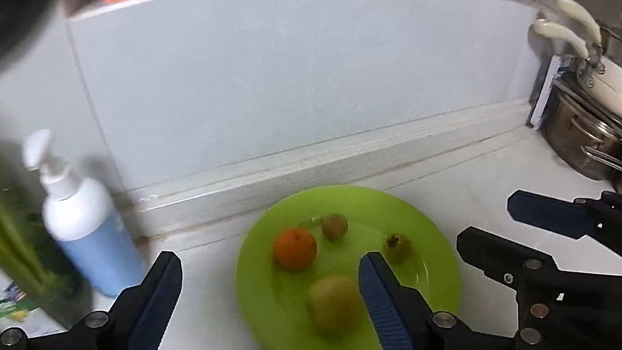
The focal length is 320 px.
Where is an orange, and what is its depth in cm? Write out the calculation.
Location: (295, 244)
Endpoints: (279, 233), (310, 264)
Apparent size = √((310 - 279)² + (264 - 233)²) = 44 px
True size ≈ 4.2 cm
Distance from the camera = focal length × true size / apparent size = 320 × 4.2 / 44 = 30.5 cm
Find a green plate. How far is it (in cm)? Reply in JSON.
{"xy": [272, 294], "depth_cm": 28.3}
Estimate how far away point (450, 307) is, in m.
0.248
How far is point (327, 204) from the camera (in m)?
0.362
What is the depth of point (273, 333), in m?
0.250
